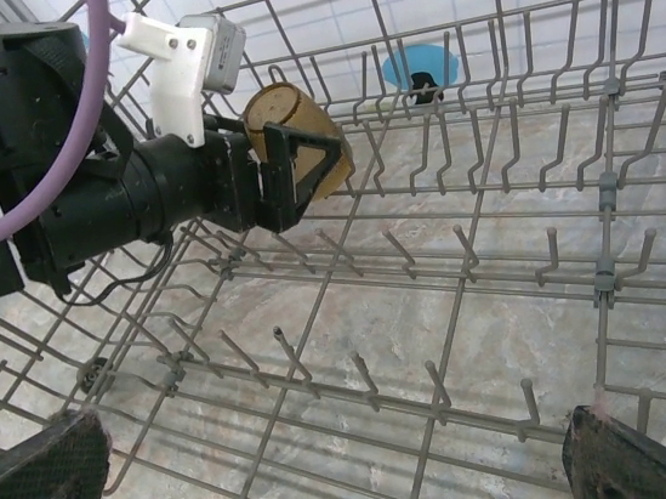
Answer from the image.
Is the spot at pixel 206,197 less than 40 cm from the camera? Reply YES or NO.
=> YES
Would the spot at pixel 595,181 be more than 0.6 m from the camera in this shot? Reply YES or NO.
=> NO
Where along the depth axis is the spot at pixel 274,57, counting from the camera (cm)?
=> 60.8 cm
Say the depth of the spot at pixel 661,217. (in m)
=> 0.344 m
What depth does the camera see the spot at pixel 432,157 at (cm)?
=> 48.5 cm
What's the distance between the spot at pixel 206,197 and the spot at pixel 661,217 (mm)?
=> 321 mm
